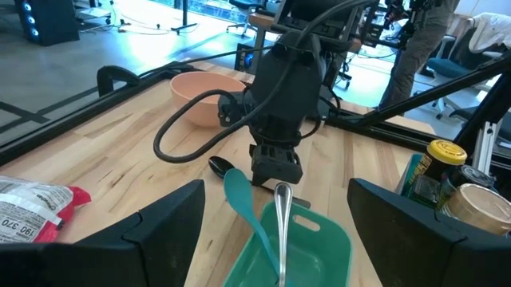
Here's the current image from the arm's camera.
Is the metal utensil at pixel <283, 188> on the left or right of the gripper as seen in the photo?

right

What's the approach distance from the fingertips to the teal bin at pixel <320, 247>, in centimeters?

14.9

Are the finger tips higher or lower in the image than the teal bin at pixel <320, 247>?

higher

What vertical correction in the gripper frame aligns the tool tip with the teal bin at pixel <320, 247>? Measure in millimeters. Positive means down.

162

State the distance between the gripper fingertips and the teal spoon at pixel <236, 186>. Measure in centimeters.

20.5

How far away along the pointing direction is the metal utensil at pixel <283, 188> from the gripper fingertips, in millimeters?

180

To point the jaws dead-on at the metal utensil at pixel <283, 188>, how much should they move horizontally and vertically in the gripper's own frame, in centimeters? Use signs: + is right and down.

[2.0, 10.0]

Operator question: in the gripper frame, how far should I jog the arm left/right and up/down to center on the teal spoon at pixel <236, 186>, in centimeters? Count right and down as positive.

[-3.5, 9.6]

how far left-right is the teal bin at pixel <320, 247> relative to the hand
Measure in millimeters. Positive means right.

64

